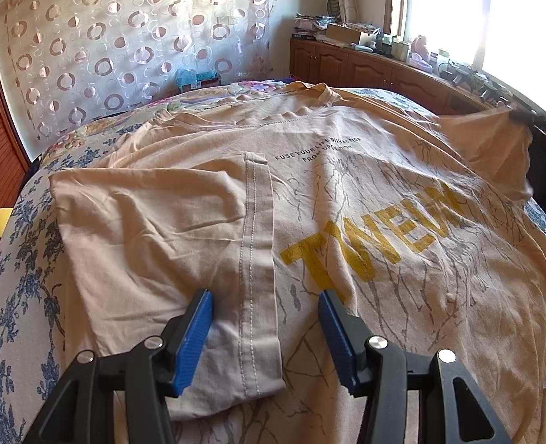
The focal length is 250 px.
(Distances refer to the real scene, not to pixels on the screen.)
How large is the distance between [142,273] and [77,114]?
81.63 inches

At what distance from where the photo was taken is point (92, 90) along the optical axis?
4.199 ft

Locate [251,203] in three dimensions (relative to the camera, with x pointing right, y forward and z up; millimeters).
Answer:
(-14, 161, 12)

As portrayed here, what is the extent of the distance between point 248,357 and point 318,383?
0.113 ft

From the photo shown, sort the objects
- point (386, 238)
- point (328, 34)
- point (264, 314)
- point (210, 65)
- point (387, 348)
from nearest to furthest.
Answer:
point (387, 348) < point (264, 314) < point (386, 238) < point (328, 34) < point (210, 65)

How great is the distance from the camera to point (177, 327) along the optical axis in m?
0.081

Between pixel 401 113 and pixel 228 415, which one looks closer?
pixel 228 415

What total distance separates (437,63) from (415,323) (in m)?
1.737

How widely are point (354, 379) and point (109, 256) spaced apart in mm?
145

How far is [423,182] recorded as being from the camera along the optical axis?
0.628ft

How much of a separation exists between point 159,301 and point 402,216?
172 mm

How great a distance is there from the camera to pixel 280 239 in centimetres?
14.7

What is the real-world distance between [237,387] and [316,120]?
27.1 centimetres

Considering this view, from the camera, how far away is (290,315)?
0.119 metres

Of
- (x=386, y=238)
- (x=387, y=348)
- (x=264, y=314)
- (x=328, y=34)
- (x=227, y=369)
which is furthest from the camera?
(x=328, y=34)

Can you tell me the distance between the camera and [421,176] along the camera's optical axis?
19.6 cm

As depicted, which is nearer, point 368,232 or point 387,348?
point 387,348

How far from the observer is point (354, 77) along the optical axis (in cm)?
142.7

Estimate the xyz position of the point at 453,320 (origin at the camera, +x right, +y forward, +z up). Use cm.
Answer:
(10.5, 10.4, -5.5)

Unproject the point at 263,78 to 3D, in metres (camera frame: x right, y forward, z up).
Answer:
(-0.081, 1.931, 1.287)

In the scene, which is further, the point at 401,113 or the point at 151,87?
the point at 151,87

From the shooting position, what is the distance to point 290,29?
1.707 meters

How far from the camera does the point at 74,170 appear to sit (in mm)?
162
